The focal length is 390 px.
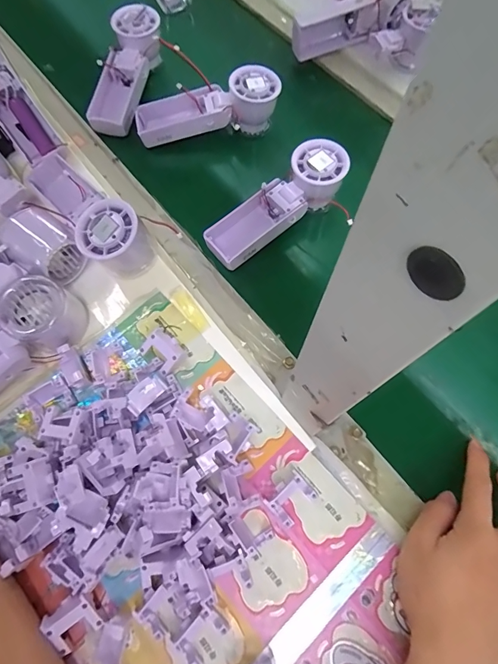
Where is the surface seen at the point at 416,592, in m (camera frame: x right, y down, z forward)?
(0.115, 0.180, 0.275)

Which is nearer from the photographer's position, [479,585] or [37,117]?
[479,585]

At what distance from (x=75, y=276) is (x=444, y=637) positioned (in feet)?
1.34

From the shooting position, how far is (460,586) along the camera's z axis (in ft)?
0.87

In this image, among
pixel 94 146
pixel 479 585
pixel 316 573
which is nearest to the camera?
pixel 479 585

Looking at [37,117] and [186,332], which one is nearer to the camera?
[186,332]

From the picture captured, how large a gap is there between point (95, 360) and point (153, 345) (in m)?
0.05

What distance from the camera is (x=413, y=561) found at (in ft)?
0.95

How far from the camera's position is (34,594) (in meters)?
0.30

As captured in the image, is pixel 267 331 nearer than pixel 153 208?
Yes

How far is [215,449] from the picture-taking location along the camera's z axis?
0.977 ft

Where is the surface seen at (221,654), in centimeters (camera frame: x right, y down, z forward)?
(-2.0, 23.4, 28.7)

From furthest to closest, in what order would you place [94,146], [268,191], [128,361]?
1. [94,146]
2. [268,191]
3. [128,361]

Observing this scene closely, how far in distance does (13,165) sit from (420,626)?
58.5 cm

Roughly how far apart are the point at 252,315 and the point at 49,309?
182 millimetres

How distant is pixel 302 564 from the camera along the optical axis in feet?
1.00

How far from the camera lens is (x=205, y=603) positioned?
0.940 ft

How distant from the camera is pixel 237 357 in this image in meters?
0.36

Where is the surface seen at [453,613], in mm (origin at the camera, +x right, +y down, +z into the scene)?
(131, 181, 257)

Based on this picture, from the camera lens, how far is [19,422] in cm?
34.3

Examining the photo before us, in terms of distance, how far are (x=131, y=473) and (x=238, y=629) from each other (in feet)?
0.46

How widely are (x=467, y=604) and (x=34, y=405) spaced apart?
35.7 cm

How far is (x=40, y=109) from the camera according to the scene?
17.17 inches
